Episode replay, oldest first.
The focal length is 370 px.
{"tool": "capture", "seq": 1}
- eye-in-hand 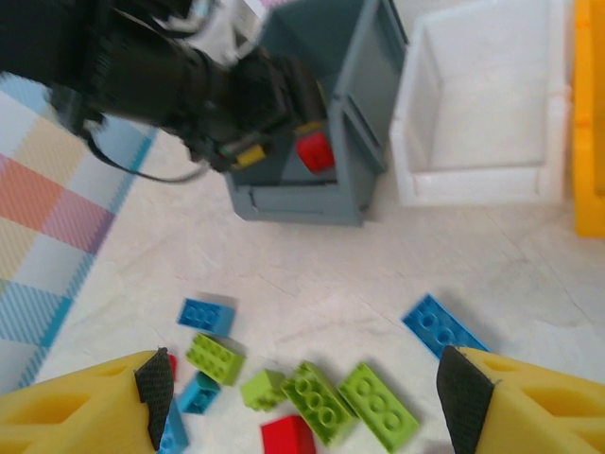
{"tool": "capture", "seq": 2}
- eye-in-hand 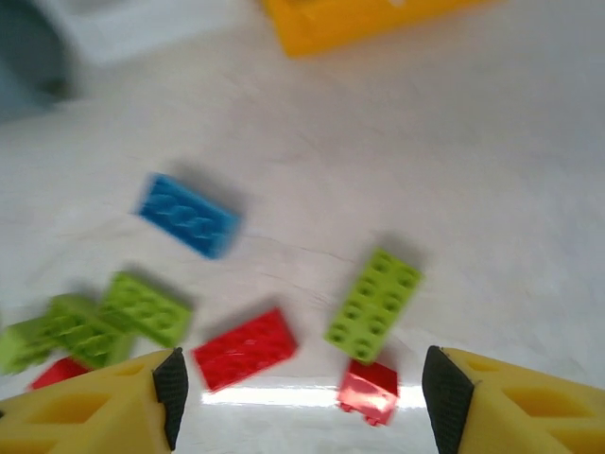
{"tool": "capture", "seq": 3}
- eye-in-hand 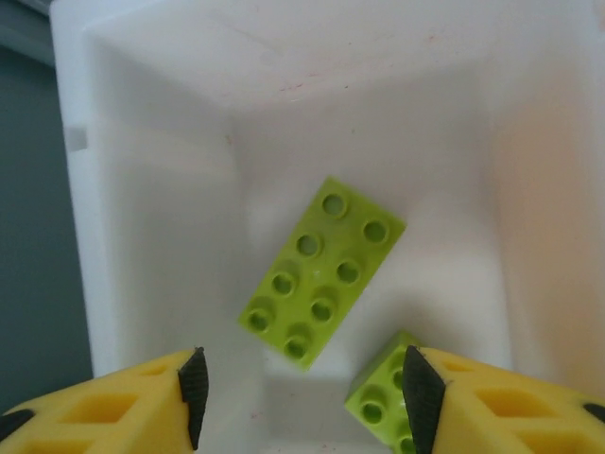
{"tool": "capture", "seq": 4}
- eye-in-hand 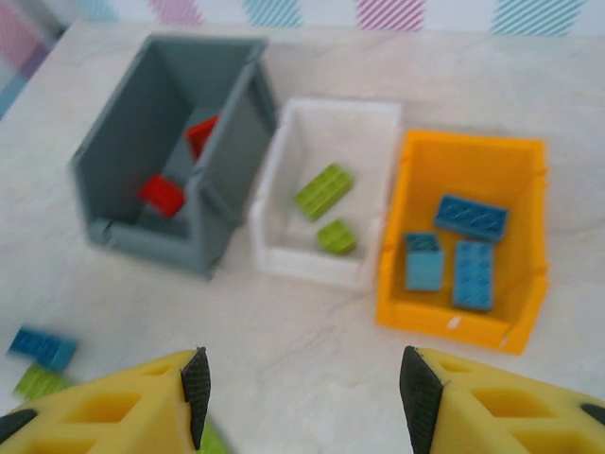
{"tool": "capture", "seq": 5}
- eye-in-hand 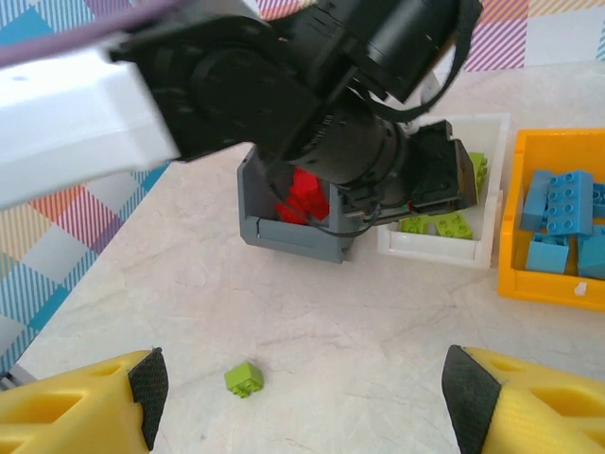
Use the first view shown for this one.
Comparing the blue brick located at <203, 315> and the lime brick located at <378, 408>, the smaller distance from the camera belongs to the lime brick.
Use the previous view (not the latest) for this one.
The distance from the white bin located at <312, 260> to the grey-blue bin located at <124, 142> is 0.255m.
